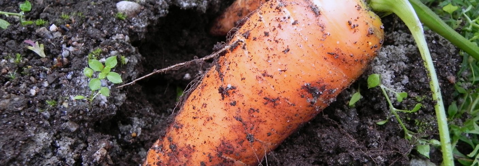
The green sprout at (394, 111) measures 2.1 centimeters across.
The length of the green sprout at (394, 111) is about 4.5 centimeters.
The distance between the lens and the green plant stem at (395, 113) is 18.5 centimeters.
In camera coordinates, the green sprout at (394, 111) has a depth of 18.5 centimeters.
